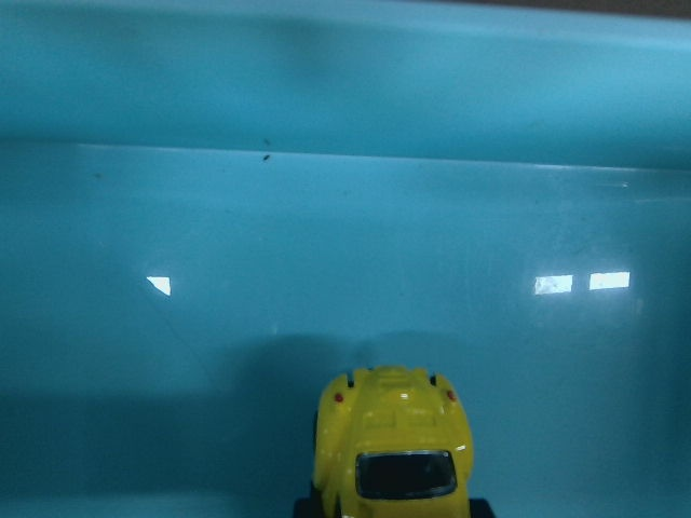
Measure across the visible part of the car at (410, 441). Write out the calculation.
Actual size: about 4.2 cm
Opposite edges: (314, 441), (472, 441)
Size in pixels = 472 - 314 = 158 px
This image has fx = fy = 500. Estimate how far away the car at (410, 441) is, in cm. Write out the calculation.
Distance from the camera = focal length * actual size / size in pixels = 500 * 4.2 / 158 = 13.3 cm
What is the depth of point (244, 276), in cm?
18.0
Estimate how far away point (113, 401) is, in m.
0.178
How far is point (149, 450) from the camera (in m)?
0.180
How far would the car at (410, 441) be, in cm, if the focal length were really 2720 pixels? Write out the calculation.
Distance from the camera = focal length * actual size / size in pixels = 2720 * 4.2 / 158 = 72.3 cm
